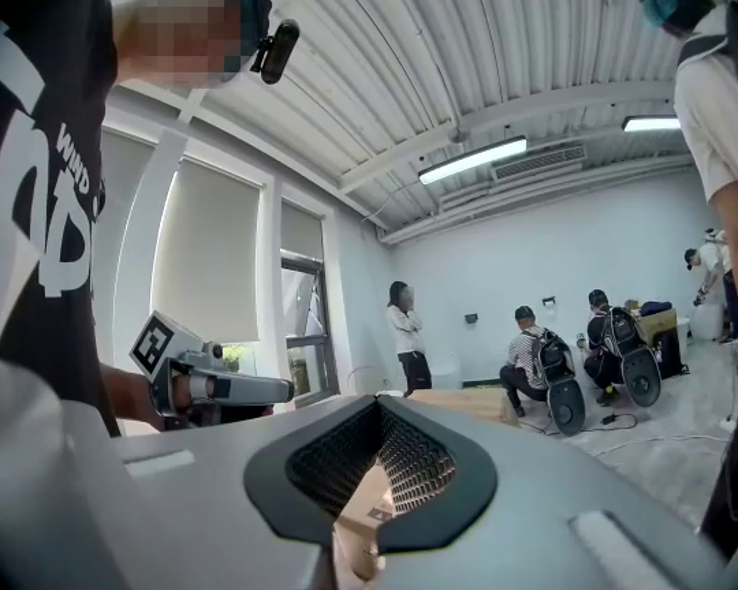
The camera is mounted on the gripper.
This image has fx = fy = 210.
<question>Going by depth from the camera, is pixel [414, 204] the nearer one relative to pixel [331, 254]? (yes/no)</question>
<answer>no</answer>
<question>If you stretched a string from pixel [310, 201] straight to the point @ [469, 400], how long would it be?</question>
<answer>7.4 ft</answer>
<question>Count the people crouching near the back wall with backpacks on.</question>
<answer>Two people</answer>
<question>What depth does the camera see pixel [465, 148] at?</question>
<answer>5.7 ft</answer>
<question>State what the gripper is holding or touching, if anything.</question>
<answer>It's unclear whether the gripper is holding anything; a pale, light-brown piece is visible between its dark textured pads.</answer>
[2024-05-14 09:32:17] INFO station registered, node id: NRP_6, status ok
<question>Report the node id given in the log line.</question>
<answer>NRP_6</answer>
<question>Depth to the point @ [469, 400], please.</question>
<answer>2.8 ft</answer>
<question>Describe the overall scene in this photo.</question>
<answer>A fisheye view shows a white room with a ribbed metal ceiling, lit ceiling lamps and tall windows with blinds on the left. Several people are standing or crouching around the room, and a person in a black printed shirt on the left has a grey handheld device with a black-and-white square marker. In the foreground is a grey gripper body with a dark textured opening.</answer>
